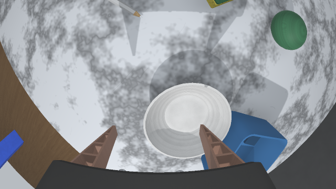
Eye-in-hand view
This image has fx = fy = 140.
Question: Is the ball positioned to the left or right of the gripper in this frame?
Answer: Right.

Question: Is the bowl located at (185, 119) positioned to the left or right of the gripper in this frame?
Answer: Right.

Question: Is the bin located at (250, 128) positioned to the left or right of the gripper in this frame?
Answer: Right.

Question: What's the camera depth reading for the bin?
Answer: Roughly 17.6 cm.

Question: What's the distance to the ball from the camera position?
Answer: Roughly 12.8 cm.

